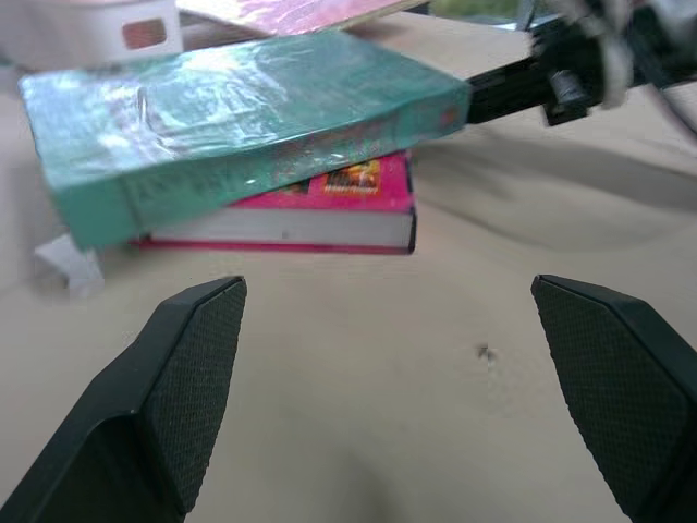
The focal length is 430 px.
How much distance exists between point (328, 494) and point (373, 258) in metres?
0.122

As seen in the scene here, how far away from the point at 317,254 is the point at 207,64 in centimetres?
15.1

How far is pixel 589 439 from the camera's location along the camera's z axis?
0.079 m

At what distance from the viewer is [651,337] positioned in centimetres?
6.8

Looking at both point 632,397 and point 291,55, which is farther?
point 291,55

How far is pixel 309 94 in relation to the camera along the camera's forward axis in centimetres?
24.5

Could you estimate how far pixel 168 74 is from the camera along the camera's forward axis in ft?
0.854

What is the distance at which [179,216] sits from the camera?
0.661 ft

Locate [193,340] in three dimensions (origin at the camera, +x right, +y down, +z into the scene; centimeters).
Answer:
(-2.6, 1.3, 7.2)

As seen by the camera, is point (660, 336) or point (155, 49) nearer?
point (660, 336)

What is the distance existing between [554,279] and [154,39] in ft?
1.275

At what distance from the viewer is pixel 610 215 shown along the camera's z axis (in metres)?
0.250

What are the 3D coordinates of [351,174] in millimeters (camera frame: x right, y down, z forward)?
(1, -49, 237)

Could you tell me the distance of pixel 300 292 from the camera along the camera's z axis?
207mm

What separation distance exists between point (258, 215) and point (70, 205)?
8.2 cm

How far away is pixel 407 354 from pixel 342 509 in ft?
0.219

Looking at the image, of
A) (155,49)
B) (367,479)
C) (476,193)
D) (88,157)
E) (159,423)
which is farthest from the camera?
(155,49)

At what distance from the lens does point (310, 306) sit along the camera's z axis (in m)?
0.200

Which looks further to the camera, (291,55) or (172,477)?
(291,55)

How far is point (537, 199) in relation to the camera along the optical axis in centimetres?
26.2

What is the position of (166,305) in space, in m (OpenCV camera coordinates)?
(-0.033, 0.008, 0.078)

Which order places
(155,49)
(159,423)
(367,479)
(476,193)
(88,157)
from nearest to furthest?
(159,423), (367,479), (88,157), (476,193), (155,49)

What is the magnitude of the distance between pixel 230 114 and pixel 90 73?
112 mm
